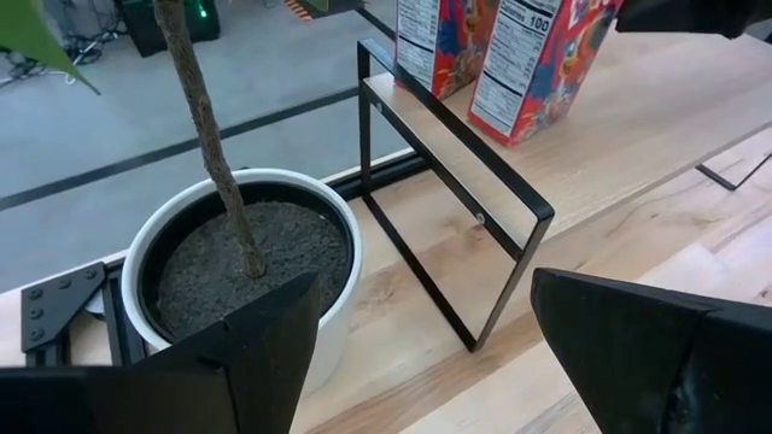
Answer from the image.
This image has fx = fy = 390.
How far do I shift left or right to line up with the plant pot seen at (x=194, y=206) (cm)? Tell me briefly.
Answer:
Around 13.7 cm to the left.
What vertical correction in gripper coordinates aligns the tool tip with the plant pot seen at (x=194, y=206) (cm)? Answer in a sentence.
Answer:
The gripper's vertical error to the plant pot seen at (x=194, y=206), expressed in its own frame, is 2.3 cm down.
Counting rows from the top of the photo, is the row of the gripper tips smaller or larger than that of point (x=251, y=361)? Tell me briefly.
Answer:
The row number is smaller for the gripper tips.
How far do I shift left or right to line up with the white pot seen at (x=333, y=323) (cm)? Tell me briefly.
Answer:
Around 4.0 cm to the left.
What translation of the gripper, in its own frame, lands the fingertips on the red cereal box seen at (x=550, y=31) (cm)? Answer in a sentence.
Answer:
It's 7.6 cm to the right, 8.0 cm up and 13.4 cm forward.
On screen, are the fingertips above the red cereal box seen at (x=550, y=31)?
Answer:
No.
